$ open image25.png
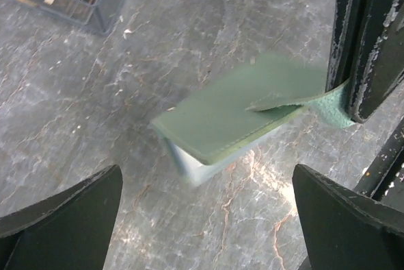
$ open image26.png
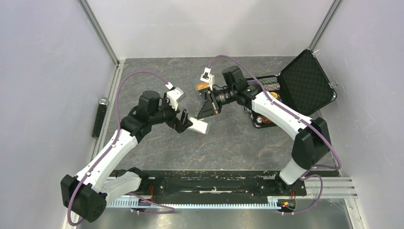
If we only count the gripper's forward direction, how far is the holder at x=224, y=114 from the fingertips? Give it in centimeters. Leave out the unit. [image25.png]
3.3

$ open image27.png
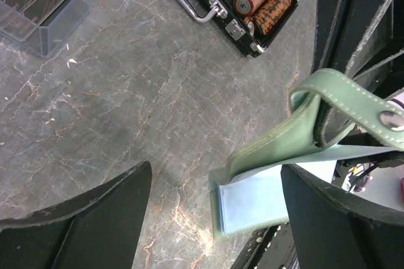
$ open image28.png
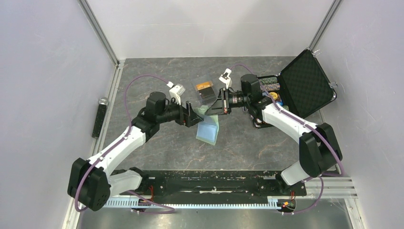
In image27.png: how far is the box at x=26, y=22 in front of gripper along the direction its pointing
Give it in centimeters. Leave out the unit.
16.2

